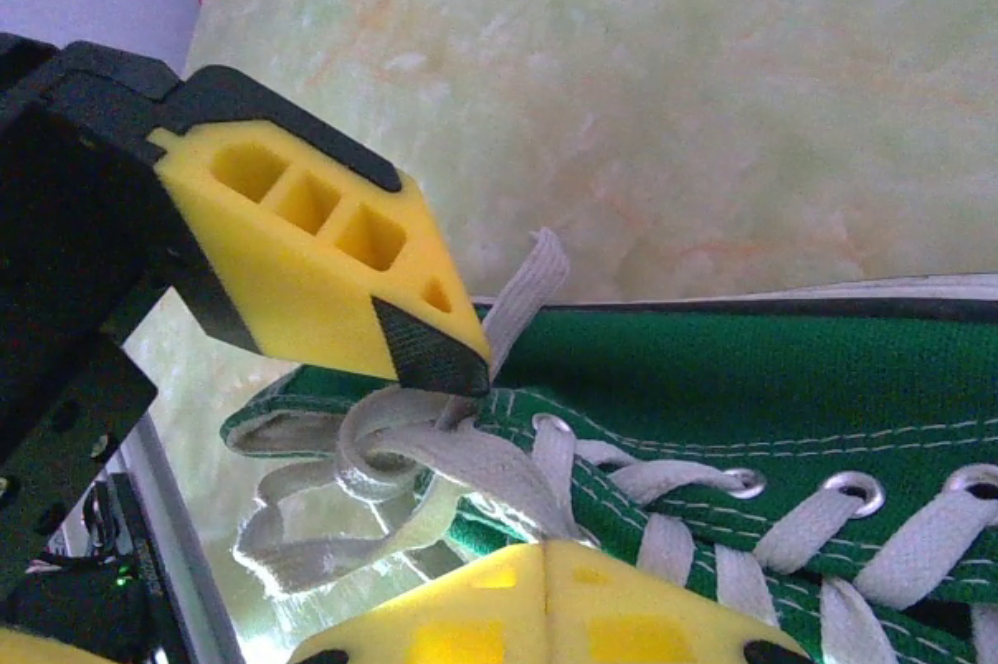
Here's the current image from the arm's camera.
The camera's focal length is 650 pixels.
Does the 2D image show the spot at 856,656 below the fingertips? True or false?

true

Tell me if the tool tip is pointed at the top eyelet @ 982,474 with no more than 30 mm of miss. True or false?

false

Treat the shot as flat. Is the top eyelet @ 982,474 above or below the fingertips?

above

